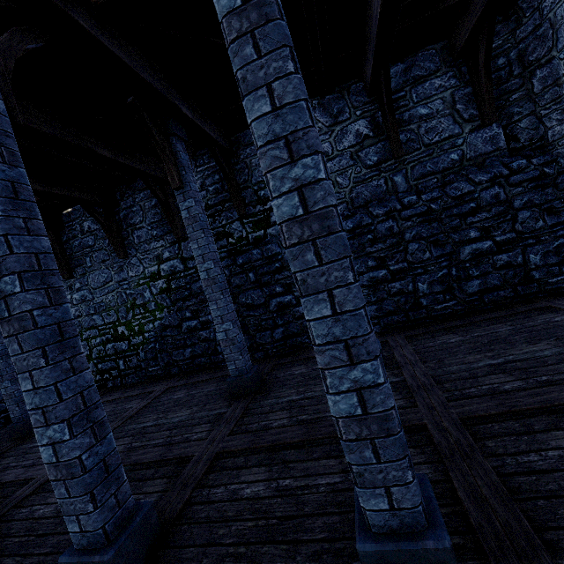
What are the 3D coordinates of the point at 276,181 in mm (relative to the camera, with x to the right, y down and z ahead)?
(-33, -585, 1648)

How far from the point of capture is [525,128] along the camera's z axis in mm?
6090

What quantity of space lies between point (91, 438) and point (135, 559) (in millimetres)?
1073

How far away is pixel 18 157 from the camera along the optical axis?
2434 mm

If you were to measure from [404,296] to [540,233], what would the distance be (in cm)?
291

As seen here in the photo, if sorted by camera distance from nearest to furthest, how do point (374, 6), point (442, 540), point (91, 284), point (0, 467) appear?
point (442, 540) < point (374, 6) < point (0, 467) < point (91, 284)

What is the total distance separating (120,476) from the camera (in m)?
2.52

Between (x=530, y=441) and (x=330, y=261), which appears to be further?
(x=530, y=441)

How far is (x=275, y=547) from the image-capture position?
7.41 ft

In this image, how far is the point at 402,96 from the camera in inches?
257

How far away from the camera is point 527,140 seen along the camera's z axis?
6113mm

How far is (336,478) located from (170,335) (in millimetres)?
7084

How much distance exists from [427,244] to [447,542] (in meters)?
5.84

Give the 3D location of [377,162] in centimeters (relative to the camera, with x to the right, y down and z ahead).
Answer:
(231, -288, 680)

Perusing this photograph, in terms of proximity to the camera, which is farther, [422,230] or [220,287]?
[422,230]

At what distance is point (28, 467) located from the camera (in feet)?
16.9

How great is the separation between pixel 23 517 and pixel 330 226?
5392 mm

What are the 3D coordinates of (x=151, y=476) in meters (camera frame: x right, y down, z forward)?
(-1.73, 2.57, 3.74)

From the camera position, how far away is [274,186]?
166 cm

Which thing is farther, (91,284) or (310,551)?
(91,284)

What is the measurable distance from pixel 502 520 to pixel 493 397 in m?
1.58

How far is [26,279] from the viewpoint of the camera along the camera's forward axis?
2.24 meters

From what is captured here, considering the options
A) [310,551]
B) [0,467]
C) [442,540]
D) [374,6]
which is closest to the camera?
[442,540]
